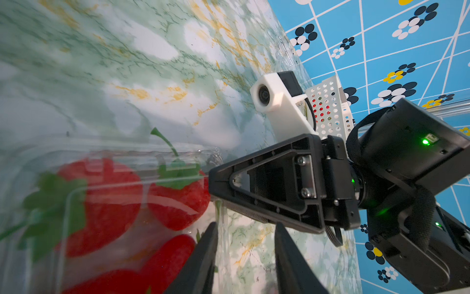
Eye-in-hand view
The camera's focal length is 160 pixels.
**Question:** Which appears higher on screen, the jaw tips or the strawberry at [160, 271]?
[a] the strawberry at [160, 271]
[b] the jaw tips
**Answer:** b

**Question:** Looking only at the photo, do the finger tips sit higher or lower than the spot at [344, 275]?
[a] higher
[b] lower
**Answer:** a

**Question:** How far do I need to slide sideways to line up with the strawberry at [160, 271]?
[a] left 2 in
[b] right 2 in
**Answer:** a

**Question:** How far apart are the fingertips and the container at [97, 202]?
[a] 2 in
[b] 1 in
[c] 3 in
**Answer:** c

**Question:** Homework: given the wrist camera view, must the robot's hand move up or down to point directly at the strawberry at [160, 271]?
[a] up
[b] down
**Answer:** b

